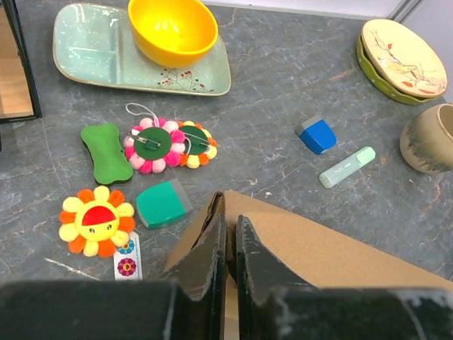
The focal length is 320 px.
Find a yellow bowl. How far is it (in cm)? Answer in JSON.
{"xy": [172, 25], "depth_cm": 42.4}
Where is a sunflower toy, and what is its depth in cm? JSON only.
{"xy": [97, 221], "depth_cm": 30.5}
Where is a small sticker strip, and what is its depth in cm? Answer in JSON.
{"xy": [125, 258], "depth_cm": 31.7}
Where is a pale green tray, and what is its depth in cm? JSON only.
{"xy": [93, 46], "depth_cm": 40.2}
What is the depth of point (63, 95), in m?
0.372
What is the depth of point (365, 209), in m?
0.457
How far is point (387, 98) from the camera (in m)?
0.598
